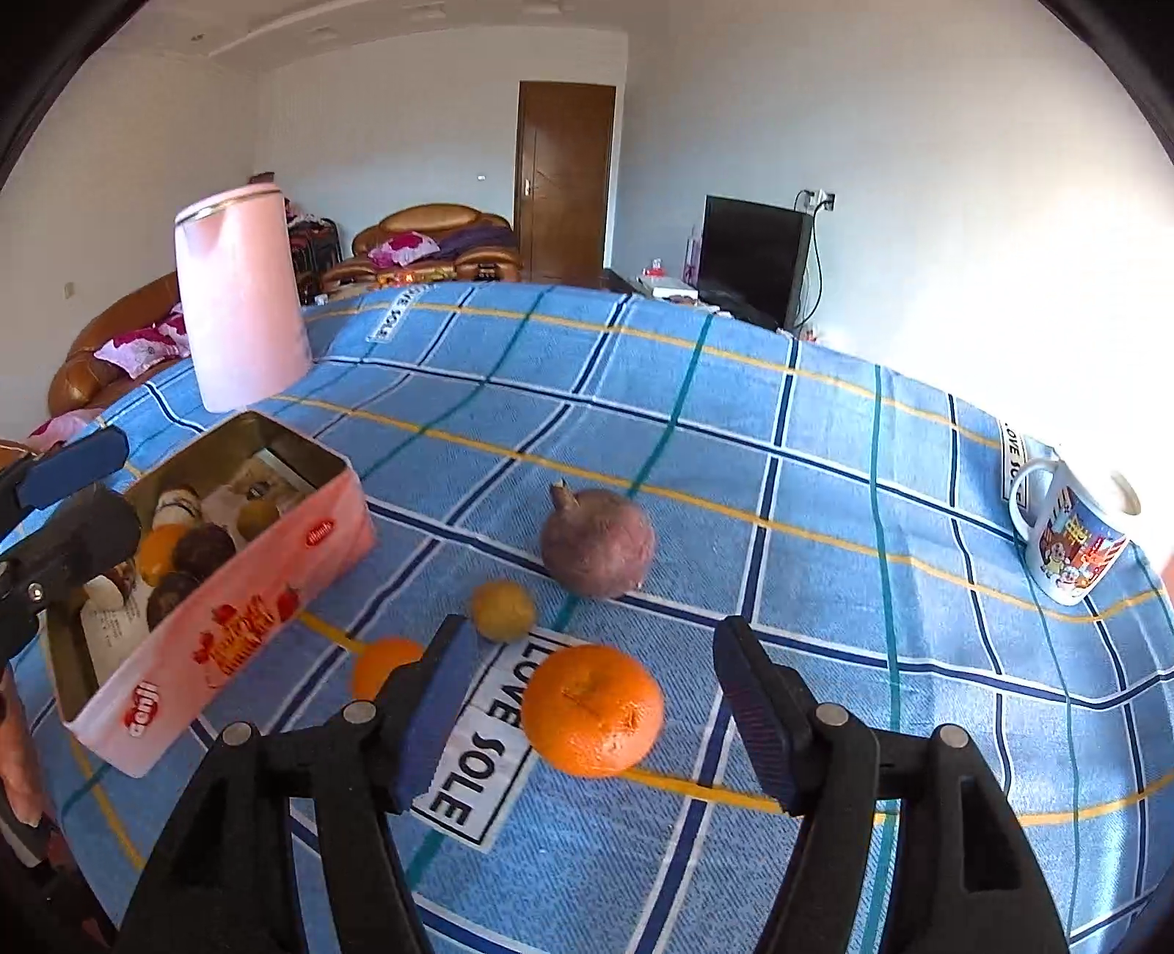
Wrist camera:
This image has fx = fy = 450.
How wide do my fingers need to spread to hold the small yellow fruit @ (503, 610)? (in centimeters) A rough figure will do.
3 centimetres.
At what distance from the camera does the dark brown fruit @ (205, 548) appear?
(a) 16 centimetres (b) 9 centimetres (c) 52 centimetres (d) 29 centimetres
a
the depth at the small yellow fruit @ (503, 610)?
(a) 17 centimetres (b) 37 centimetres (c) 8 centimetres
a
